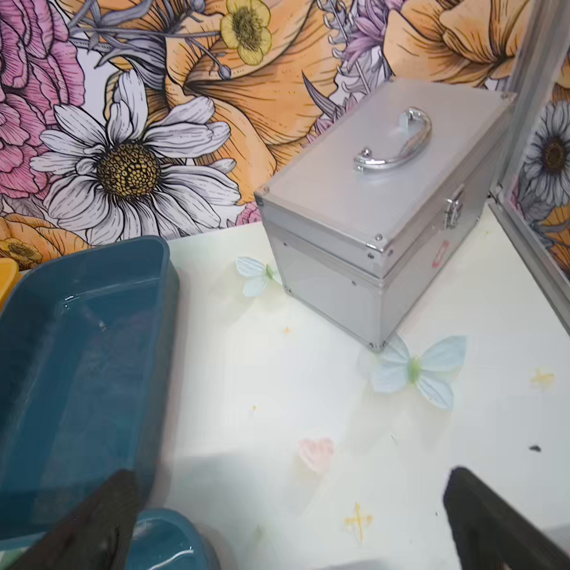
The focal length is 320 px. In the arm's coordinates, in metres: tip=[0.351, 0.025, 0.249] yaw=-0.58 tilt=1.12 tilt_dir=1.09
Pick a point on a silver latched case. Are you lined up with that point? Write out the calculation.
Silver latched case: pixel (382, 207)
Where the gripper would land if it went straight down: (344, 531)
Offset right in the image ~ 0.062 m
Offset up in the image ~ 0.213 m
Image right, in the arm's axes = (cos(yaw), sin(yaw)) = (cos(-0.58), sin(-0.58)) = (0.836, -0.548)
Image up, in the arm's axes = (-sin(yaw), cos(yaw)) = (0.548, 0.836)
Move = offset right * image right + offset up * image up = 0.062 * (0.836, -0.548) + 0.213 * (0.548, 0.836) = (0.169, 0.144) m
Target = tip + move = (0.351, 0.025) + (0.169, 0.144) = (0.520, 0.169) m
Length of the move = sqrt(0.169**2 + 0.144**2) = 0.222 m
Lined up (within 0.02 m)? 0.222 >= 0.02, so no
